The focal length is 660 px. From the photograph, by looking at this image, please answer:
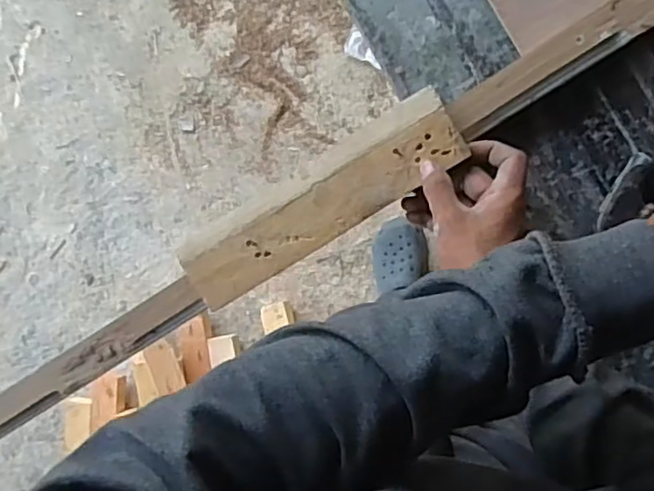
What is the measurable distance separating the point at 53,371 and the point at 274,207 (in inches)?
10.34

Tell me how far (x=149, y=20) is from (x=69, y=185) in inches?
17.92

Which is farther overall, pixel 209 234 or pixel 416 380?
pixel 209 234

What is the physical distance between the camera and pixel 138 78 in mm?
1691

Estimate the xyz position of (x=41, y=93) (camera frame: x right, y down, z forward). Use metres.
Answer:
(-0.713, -0.384, 1.756)

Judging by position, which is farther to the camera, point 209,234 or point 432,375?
point 209,234

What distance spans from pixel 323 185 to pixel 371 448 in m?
0.280

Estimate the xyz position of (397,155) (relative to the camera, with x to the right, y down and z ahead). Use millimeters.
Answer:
(59, -72, 528)

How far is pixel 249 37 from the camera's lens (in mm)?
1605

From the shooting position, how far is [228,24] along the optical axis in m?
1.623

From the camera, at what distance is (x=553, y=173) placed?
544mm

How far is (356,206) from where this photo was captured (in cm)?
54.1

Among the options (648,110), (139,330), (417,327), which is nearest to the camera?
(417,327)

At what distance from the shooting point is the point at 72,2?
1748 mm

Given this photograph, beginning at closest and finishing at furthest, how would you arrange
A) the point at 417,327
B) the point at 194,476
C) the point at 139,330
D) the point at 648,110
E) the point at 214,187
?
the point at 194,476 < the point at 417,327 < the point at 648,110 < the point at 139,330 < the point at 214,187

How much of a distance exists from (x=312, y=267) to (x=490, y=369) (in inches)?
48.40

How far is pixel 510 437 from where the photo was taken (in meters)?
0.482

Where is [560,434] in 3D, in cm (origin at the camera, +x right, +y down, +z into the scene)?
(15.3, 12.3, 41.1)

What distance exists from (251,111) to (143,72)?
0.303 meters

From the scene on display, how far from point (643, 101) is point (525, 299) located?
12.66 inches

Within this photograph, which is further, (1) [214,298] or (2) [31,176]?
(2) [31,176]

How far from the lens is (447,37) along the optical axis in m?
0.557

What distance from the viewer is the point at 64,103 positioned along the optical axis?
5.713 ft
